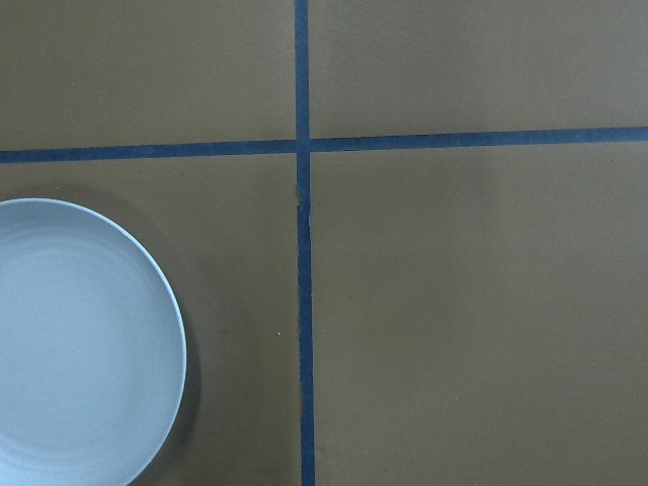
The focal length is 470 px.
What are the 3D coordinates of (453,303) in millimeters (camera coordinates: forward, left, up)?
(347, -95, -46)

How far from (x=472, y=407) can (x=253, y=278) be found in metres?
0.188

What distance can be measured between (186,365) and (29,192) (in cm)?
18.4

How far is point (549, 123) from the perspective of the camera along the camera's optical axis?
345 mm

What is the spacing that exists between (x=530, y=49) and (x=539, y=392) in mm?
254

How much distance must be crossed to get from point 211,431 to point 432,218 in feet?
0.766

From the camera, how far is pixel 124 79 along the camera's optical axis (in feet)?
1.198

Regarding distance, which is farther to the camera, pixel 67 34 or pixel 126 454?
pixel 67 34

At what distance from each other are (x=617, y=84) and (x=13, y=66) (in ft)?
1.524

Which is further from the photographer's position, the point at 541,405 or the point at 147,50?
the point at 147,50

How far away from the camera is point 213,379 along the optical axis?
0.358m

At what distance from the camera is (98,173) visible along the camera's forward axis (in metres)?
0.366

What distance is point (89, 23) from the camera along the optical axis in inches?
14.48

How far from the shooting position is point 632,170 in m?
0.341

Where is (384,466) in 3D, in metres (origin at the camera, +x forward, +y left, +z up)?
(0.348, -0.044, -0.167)

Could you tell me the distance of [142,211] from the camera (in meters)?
0.363

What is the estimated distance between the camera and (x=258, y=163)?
1.174 feet

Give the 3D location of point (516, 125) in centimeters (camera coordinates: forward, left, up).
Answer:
(34.7, -14.2, 8.6)

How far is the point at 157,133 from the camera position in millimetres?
363

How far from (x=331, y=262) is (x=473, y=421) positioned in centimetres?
15.7
